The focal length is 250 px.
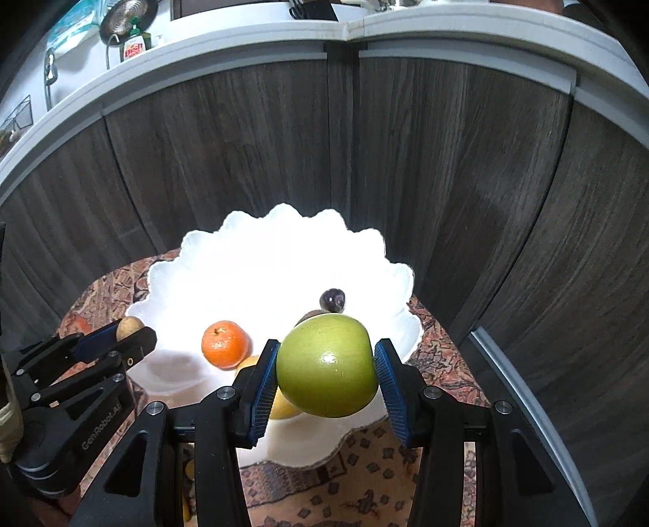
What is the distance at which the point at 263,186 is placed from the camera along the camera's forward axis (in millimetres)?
454

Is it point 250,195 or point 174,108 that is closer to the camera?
point 174,108

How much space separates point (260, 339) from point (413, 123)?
1.095 ft

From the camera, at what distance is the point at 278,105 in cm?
35.2

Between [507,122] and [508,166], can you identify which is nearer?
[507,122]

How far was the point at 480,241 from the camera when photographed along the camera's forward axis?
258mm

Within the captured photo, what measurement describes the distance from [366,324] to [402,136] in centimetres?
27.2

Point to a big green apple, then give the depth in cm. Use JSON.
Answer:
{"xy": [326, 367], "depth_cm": 9.0}

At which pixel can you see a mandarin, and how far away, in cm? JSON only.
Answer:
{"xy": [224, 345], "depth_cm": 20.8}

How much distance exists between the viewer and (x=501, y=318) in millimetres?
262

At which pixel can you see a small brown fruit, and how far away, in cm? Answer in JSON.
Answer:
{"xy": [128, 326], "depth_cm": 13.4}

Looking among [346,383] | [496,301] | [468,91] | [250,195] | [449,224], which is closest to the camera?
[346,383]

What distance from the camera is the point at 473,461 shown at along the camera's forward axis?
15.1cm

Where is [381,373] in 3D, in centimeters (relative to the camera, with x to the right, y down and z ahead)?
(2.2, 3.8, 9.6)

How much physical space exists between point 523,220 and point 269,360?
0.259 meters

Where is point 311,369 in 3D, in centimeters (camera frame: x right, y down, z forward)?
(-0.6, 3.4, 9.0)

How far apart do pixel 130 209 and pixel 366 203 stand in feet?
1.548

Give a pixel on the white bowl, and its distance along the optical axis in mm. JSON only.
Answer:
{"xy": [259, 260], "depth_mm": 303}

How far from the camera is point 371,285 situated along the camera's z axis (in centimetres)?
25.5

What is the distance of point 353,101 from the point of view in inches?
15.41

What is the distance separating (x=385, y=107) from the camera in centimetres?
31.2
